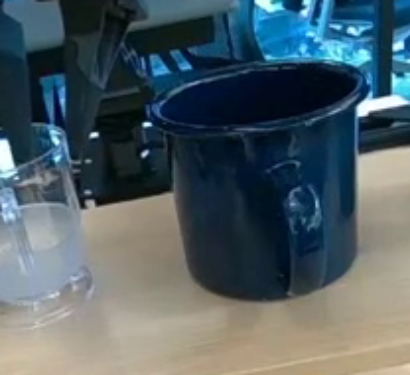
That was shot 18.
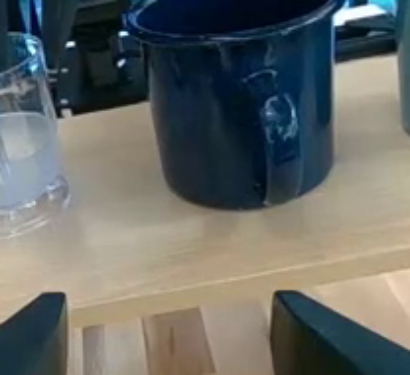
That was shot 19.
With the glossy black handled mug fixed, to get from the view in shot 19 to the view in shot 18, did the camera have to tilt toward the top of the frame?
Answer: yes
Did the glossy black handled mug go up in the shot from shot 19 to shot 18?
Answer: no
